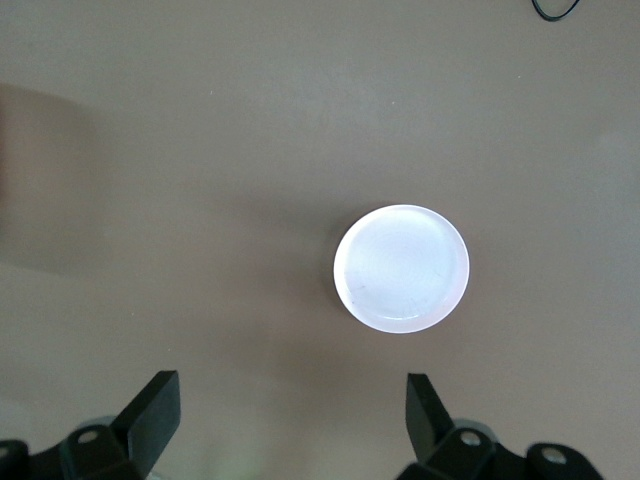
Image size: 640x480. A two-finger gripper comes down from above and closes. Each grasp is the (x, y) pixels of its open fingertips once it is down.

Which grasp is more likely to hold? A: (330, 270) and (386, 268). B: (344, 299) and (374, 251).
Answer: A

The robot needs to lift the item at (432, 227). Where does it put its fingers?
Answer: [[333, 296], [390, 273]]

